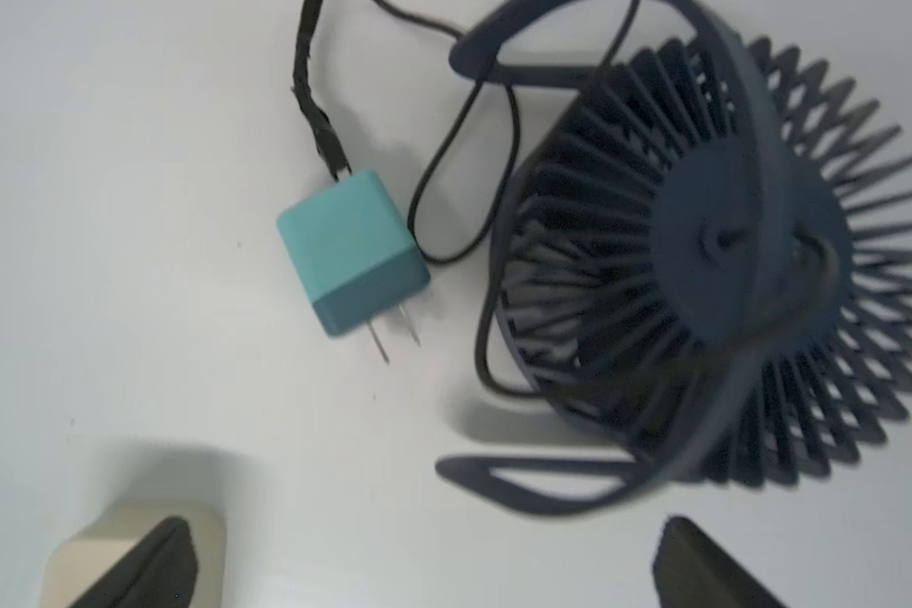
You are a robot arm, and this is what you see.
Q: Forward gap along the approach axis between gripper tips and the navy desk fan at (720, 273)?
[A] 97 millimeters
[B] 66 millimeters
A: [B]
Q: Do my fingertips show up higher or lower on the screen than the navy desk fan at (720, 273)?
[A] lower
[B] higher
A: [A]
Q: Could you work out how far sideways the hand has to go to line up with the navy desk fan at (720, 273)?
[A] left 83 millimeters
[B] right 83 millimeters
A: [B]
